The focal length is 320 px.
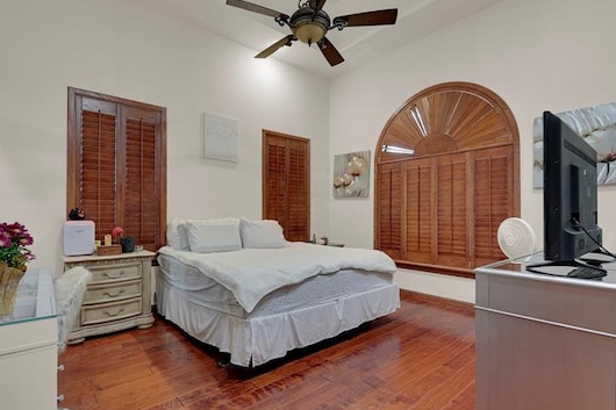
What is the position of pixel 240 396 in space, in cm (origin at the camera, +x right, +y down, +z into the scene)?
(-43, 120, 196)

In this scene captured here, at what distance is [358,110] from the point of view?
207 inches

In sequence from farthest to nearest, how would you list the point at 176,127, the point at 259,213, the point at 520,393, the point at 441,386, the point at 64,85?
the point at 259,213
the point at 176,127
the point at 64,85
the point at 441,386
the point at 520,393

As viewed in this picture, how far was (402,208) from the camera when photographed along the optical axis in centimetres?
462

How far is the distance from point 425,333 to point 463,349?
38 centimetres

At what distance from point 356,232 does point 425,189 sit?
136 cm

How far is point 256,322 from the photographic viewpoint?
85.8 inches

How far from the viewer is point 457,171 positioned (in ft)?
13.4

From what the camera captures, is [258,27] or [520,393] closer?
[520,393]

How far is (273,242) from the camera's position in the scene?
387cm

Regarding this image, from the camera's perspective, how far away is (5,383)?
0.98 metres

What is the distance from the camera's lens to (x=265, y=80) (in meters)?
4.72

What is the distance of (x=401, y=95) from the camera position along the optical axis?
184 inches

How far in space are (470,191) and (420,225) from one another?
79 cm

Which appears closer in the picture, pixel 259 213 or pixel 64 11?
pixel 64 11

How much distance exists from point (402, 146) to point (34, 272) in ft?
14.1

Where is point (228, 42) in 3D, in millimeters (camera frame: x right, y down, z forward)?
(-1109, -2251, 4306)

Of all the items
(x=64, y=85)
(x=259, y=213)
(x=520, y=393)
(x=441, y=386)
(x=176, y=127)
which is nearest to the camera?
(x=520, y=393)

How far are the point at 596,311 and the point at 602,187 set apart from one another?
8.65 feet

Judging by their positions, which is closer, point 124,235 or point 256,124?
point 124,235

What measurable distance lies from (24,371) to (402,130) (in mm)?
4586

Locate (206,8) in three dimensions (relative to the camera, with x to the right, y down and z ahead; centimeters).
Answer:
(-120, -231, 364)

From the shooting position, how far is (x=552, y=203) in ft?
4.42
